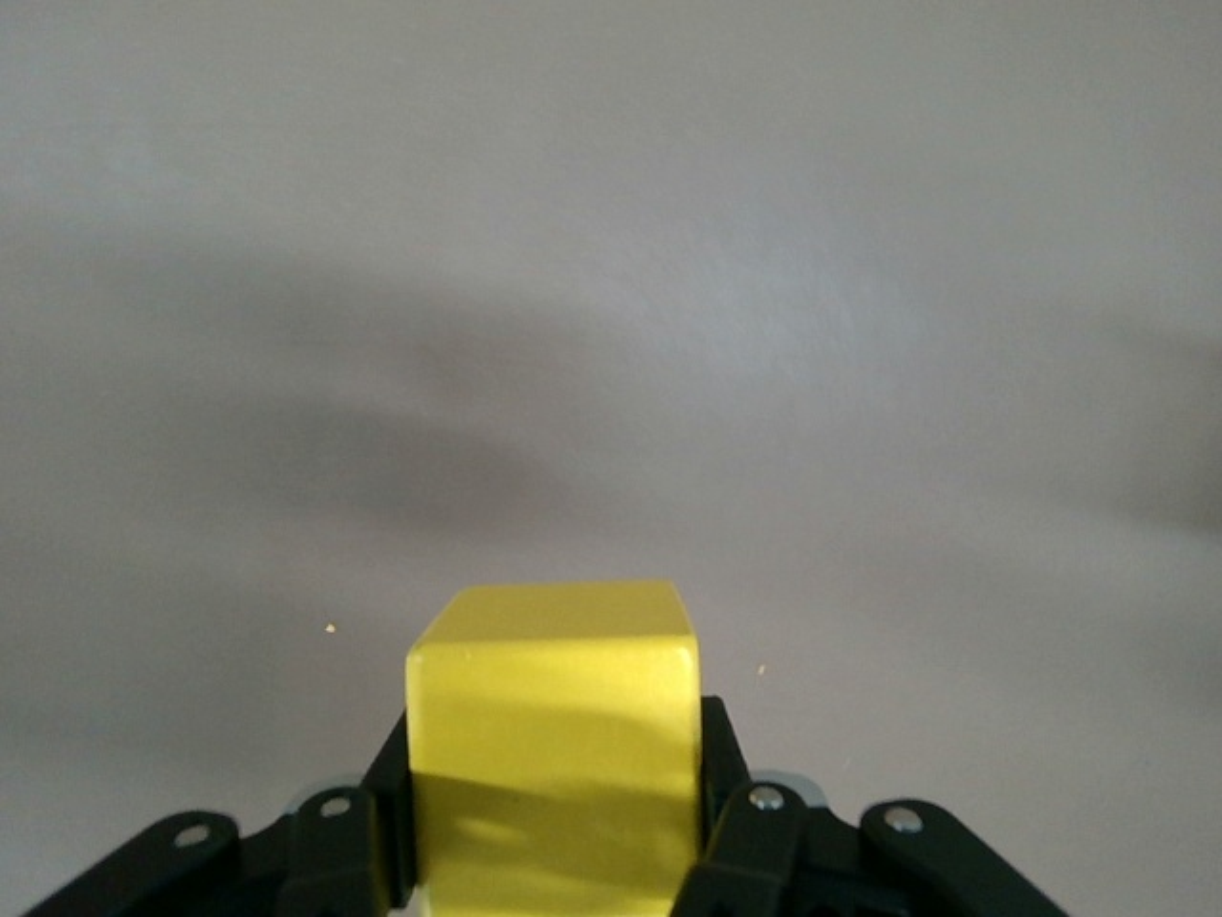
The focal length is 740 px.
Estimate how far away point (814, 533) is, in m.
0.411
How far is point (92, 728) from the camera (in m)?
0.423
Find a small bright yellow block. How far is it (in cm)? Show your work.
Pixel: (554, 696)
Edge pixels: (411, 748), (699, 748)
Apparent size = 699 - 411 = 288 px
Actual size ≈ 5.0 cm
Depth = focal length · actual size / apparent size = 740 · 5.0 / 288 = 12.8 cm
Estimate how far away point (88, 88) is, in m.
0.356
